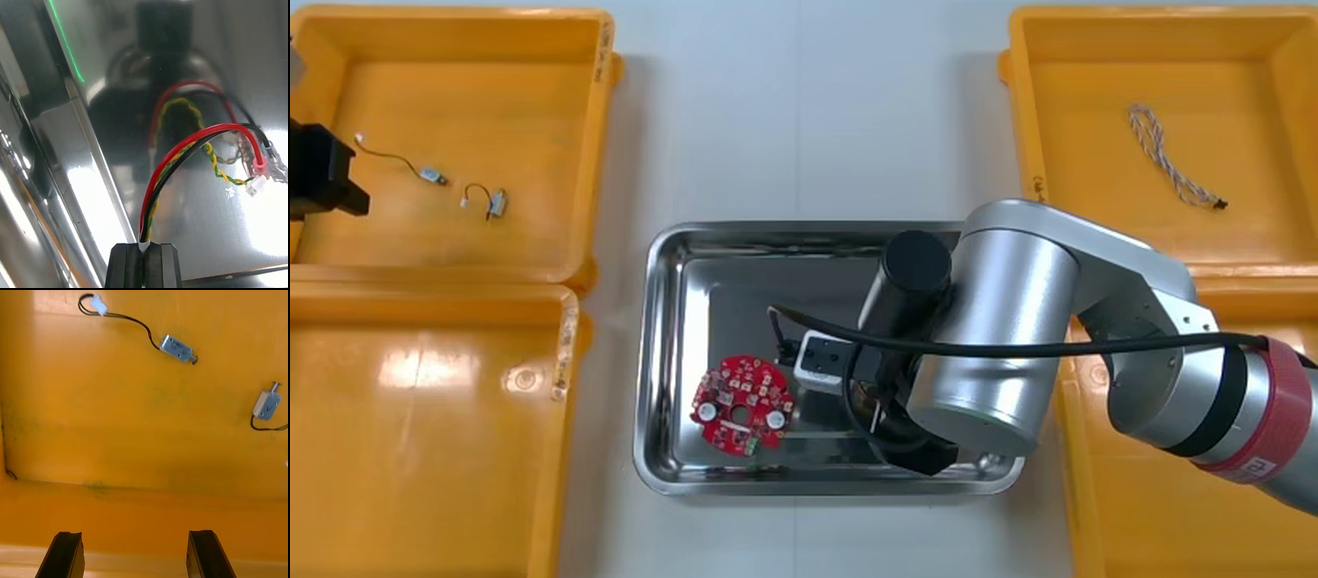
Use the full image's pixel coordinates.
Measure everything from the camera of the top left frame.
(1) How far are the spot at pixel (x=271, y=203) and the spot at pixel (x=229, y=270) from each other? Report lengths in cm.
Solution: It's about 4.4 centimetres.
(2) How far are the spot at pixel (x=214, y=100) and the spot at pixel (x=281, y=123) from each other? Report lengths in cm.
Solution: It's about 2.9 centimetres.
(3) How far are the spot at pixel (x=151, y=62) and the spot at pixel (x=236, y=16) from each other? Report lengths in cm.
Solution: It's about 3.5 centimetres.
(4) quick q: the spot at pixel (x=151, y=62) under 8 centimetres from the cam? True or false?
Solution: false
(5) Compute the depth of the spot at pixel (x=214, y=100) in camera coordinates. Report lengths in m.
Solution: Around 0.111 metres.
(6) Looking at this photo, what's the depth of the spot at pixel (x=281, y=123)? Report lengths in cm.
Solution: It's roughly 11.2 centimetres from the lens.
